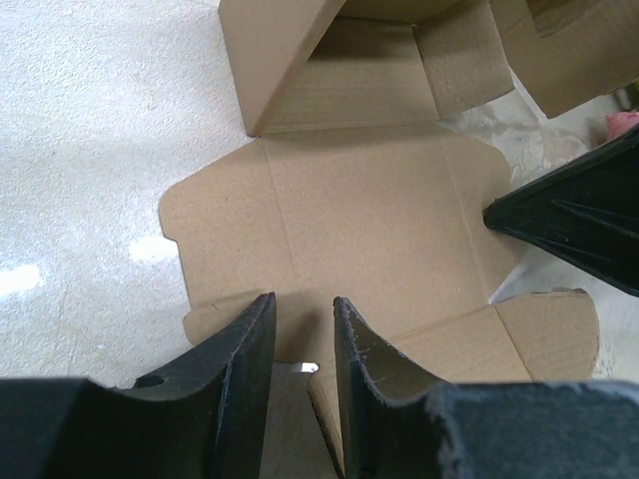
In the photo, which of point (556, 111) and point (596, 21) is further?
point (556, 111)

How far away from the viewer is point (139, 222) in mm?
139

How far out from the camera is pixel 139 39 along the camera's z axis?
15.1cm

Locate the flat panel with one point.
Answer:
(369,210)

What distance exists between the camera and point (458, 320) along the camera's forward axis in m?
0.19

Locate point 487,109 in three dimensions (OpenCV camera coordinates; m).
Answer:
(0.098, -0.081, 0.233)

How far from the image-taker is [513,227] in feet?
0.66

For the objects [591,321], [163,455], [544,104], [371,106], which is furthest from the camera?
[544,104]

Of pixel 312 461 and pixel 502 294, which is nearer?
pixel 312 461

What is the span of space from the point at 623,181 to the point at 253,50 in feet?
0.51

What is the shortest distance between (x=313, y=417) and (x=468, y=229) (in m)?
0.12

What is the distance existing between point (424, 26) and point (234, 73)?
0.12 metres

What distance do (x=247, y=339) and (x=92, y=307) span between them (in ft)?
0.21

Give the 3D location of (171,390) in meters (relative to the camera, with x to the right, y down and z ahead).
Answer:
(-0.026, 0.025, 0.066)

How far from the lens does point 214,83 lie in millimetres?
162

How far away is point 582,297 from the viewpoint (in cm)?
22.6

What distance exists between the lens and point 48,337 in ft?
0.40

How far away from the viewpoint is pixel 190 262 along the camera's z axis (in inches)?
5.66
